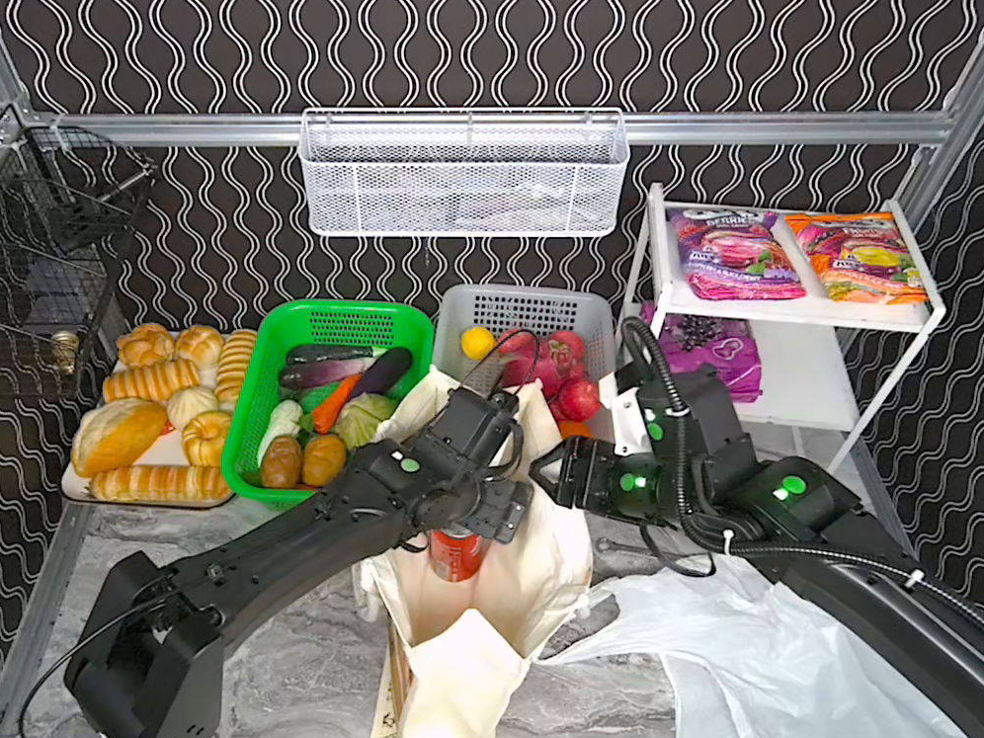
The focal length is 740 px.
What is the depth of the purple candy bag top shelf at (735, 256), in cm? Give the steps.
Real span: about 12.0 cm
Opposite edges: (680, 256), (790, 256)
Span in pixels = 790 - 680 = 110 px
Distance = focal length * real span / span in pixels = 740 * 12.0 / 110 = 80.7 cm
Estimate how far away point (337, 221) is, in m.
0.914
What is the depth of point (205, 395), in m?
1.116
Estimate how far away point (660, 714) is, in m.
0.862
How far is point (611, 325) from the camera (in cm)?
112.5
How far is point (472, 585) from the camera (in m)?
0.939
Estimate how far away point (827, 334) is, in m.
1.026
